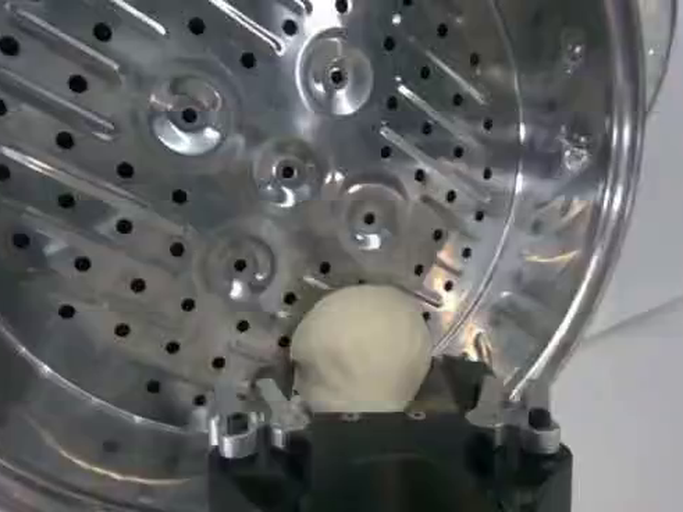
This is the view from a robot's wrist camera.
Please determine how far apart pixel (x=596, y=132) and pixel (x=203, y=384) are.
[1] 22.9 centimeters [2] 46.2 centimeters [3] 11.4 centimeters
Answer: [1]
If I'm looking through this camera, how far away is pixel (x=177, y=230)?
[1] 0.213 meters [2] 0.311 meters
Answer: [1]
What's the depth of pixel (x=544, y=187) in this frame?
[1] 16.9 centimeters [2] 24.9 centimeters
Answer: [2]
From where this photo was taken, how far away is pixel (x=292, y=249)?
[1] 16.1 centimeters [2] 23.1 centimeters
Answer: [2]
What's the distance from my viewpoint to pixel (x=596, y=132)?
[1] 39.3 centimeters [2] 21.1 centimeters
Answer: [2]
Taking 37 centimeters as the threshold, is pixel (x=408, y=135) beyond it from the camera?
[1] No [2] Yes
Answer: [1]
